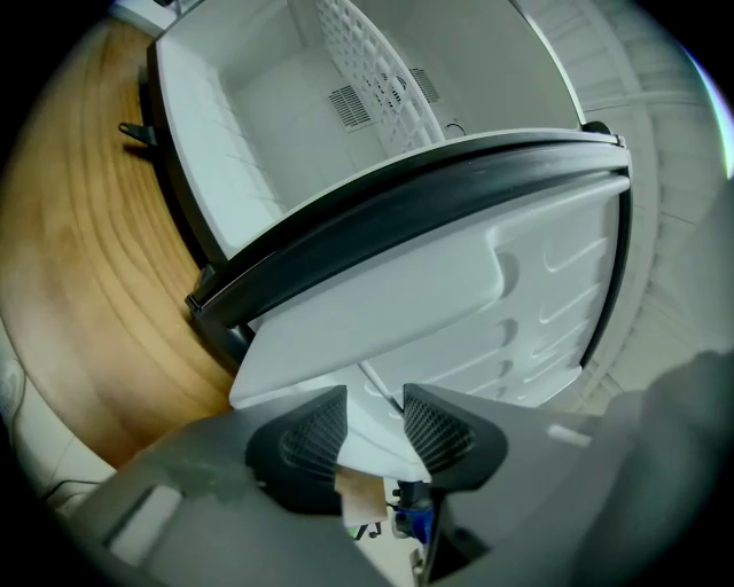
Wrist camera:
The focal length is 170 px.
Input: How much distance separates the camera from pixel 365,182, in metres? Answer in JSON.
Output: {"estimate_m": 0.077}
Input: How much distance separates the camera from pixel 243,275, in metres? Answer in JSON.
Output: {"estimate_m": 0.089}
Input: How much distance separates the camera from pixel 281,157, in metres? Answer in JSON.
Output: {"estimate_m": 0.245}
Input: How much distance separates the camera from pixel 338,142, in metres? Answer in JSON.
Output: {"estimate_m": 0.246}
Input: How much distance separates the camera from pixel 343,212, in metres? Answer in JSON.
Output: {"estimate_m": 0.079}
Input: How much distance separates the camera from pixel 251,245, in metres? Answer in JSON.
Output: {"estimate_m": 0.086}
